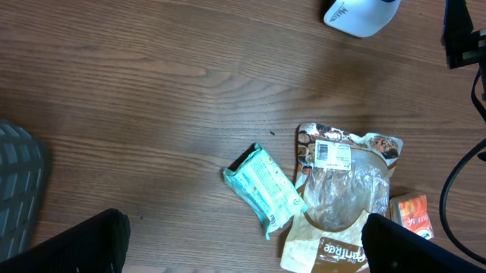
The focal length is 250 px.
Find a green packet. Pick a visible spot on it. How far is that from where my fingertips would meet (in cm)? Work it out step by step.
Where the fingertips would meet: pixel (241, 224), depth ≈ 9.5 cm
Green packet: pixel (259, 182), depth ≈ 33.9 cm
Ahead = object depth - fingertip depth = 33.9 - 9.5 = 24.4 cm
Right of the fingertips ≈ 2.2 cm
Down from the fingertips ≈ 2.9 cm
Straight-line distance = √(ahead² + right² + down²) = √(24.4² + 2.2² + 2.9²) = 24.7 cm
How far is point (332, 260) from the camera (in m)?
0.336
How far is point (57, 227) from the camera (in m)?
0.313
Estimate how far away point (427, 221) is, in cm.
39.2
